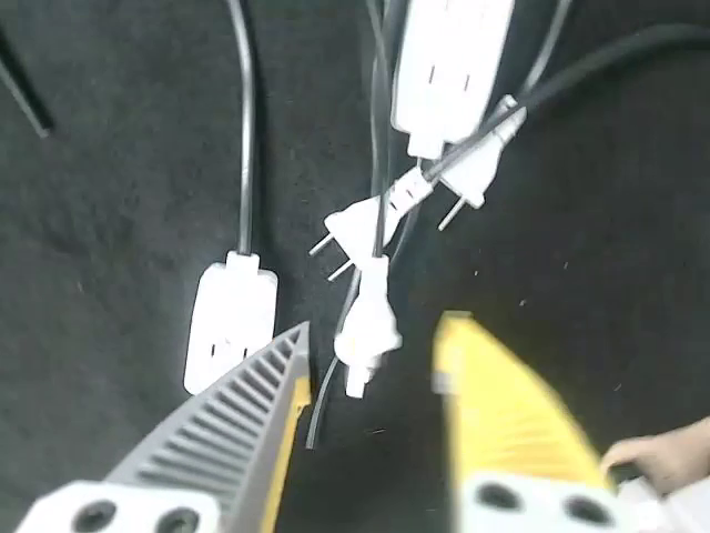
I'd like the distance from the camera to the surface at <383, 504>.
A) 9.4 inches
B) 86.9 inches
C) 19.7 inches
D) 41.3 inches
A
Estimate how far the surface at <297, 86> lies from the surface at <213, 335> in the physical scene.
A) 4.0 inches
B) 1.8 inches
A
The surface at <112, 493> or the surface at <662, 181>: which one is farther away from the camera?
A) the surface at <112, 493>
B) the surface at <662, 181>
B
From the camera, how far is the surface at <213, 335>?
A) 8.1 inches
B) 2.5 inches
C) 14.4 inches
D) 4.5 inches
A
